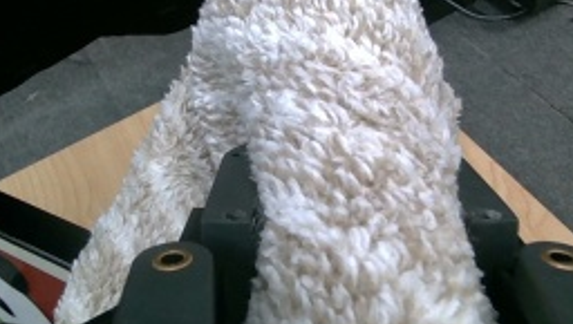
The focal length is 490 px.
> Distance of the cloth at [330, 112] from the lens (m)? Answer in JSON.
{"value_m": 0.082}
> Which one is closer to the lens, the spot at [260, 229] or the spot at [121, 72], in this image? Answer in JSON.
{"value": "spot at [260, 229]"}
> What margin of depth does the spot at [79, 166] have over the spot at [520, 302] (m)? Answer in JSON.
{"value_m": 0.433}
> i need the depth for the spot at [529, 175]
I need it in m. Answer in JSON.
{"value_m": 1.195}
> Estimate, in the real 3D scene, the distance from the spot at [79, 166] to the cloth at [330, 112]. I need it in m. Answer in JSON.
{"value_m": 0.471}
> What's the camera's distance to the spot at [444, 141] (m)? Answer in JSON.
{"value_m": 0.085}
